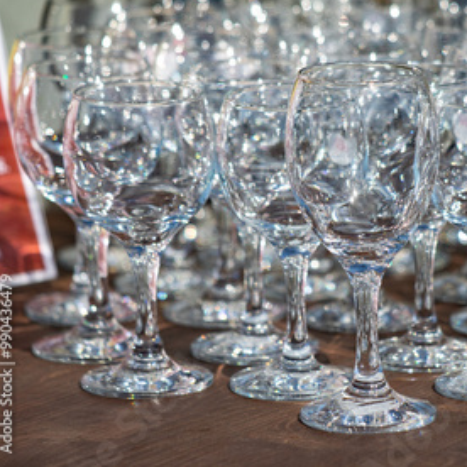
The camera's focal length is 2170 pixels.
the surface at (420, 170) camera depth (centimetres):
95.2
camera-to-wine glass stem at (368, 335) distance (centimetres):
98.5
depth of the wine glass at (364, 208) (centimetres):
95.1
direct distance the wine glass foot at (368, 413)–the wine glass at (364, 208) (centimetres):
9.6
more distant of the surface at (298, 361) / the surface at (71, 38):
surface at (71, 38)
